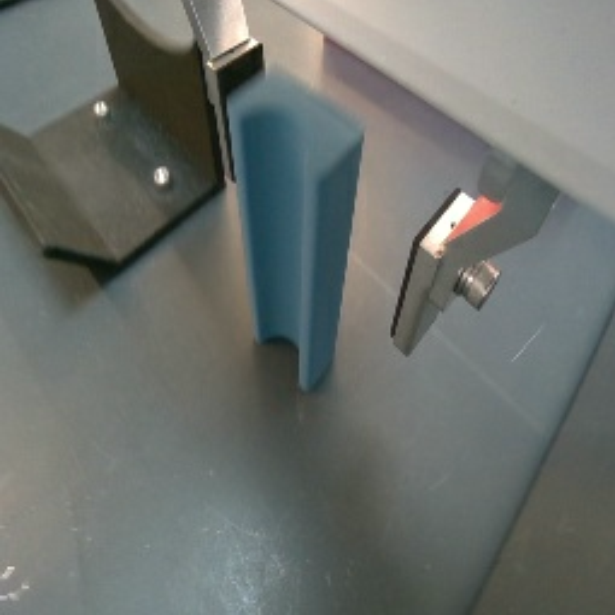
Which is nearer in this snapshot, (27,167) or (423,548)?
(423,548)

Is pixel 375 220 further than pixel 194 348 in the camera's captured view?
Yes

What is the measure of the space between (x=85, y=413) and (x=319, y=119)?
14.8 cm

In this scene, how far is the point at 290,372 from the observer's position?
0.618 feet

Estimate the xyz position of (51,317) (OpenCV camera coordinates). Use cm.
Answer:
(-13.7, 0.4, 19.7)

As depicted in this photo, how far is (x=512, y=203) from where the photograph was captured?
0.285 ft

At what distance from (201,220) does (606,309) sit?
238mm

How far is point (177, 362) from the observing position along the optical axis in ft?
0.617

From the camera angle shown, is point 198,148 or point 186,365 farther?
point 198,148

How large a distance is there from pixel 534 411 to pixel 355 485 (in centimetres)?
9.3

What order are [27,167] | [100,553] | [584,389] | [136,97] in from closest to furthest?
[100,553] → [584,389] → [27,167] → [136,97]

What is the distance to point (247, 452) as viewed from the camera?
170mm

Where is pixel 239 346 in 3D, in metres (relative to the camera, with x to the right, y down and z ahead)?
(-0.035, 0.015, 0.194)

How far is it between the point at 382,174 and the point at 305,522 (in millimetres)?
176

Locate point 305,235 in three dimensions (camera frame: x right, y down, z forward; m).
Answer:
(-0.001, -0.017, 0.119)

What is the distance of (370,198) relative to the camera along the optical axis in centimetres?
24.6

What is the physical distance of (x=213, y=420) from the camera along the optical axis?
0.577ft

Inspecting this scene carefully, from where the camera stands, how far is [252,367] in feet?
0.619

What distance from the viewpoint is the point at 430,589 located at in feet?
0.486

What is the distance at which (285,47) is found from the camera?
0.327 m

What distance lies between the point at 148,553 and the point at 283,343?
9.2 cm

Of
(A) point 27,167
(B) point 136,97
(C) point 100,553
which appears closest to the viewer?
(C) point 100,553

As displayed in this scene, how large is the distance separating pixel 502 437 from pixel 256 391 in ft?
0.386
